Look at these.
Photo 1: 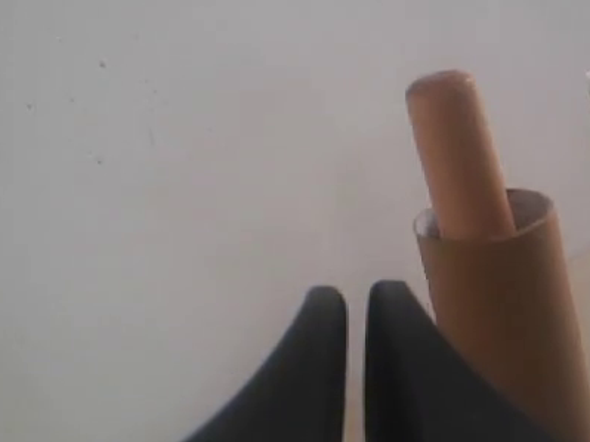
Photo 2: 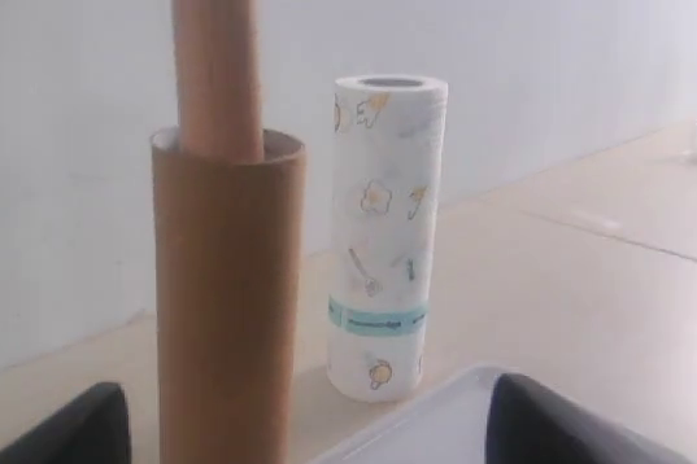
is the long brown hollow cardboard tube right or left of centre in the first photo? right
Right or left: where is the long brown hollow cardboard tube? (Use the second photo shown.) left
